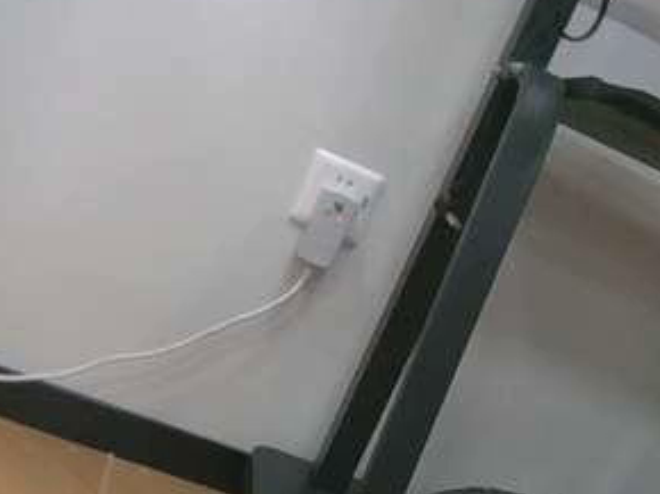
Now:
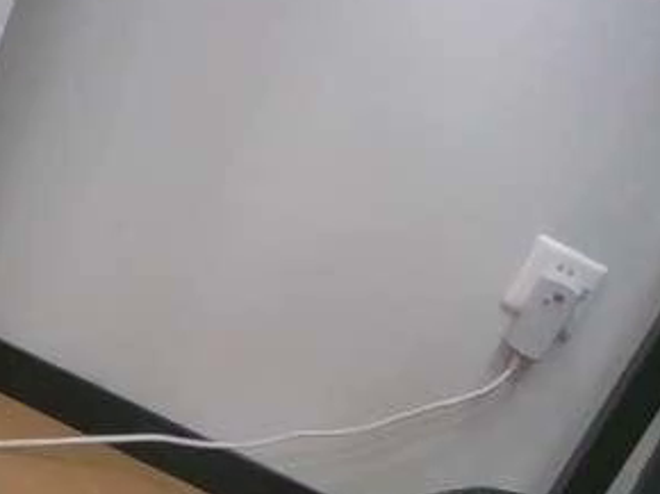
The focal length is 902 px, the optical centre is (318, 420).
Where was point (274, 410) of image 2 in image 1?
[82, 339]
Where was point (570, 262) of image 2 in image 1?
[348, 173]
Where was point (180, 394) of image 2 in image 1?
out of view
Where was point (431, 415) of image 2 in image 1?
[234, 329]
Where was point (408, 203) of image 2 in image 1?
[188, 126]
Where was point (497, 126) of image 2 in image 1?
[264, 45]
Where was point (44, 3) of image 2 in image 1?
out of view
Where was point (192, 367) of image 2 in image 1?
out of view
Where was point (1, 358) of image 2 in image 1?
out of view
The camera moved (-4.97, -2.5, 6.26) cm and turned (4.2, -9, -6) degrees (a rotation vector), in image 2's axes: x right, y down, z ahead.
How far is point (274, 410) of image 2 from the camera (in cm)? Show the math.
Same point in image 1: (82, 339)
Lens distortion: small
Without the rotation = (82, 339) rotated by (-4.2, 9, 6) degrees = (235, 390)
Disparity in x = 235 - 274 = -39 px
Pixels from centre = 235 - 318 = -83 px
Depth = (focal length * move right - pixels from centre * move ahead) / disparity = (902 * (-4.97) - (-83) * 6.26) / (-39) = (-4482.94 - (-519.58)) / (-39) = -3963.36 / (-39) = 101.6 cm
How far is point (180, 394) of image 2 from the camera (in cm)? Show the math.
Same point in image 1: out of view, so can't triangulate
Estimated depth ≈ 103.7 cm
